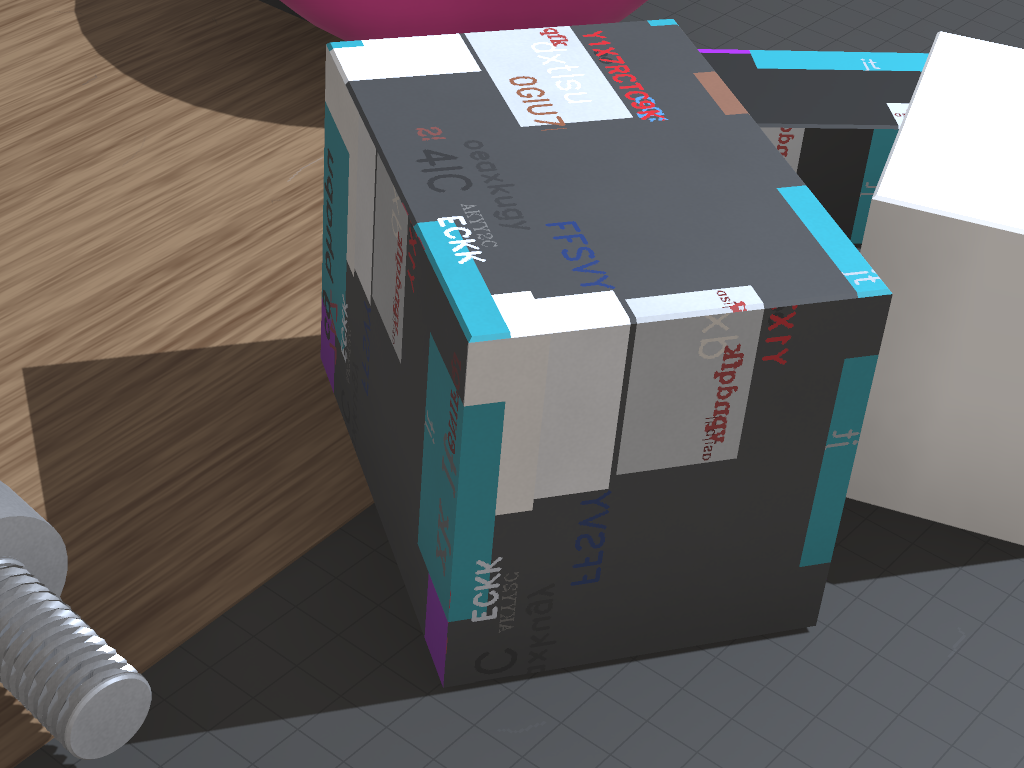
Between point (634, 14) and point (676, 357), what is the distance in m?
0.330

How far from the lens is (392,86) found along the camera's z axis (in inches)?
16.60

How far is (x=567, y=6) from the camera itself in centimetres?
57.6

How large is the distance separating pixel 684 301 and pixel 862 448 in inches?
4.26

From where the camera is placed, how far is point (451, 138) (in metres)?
0.405

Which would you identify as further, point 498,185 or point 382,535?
point 382,535

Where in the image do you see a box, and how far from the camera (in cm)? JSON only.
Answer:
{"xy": [586, 343], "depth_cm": 35.5}

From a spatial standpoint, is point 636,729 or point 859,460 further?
point 859,460

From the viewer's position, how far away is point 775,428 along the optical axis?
1.256 ft

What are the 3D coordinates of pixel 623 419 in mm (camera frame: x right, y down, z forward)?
(22, 7, 369)

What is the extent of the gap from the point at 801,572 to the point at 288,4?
0.932 ft

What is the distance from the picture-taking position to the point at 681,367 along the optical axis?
0.366 metres

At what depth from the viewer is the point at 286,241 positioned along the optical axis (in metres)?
0.534

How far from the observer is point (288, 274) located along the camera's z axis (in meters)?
0.521

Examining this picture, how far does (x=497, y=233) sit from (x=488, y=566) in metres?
0.066

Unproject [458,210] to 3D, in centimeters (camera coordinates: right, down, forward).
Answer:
(-1.1, -3.5, 38.2)

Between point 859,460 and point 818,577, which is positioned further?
point 859,460

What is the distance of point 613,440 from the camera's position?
0.372 metres
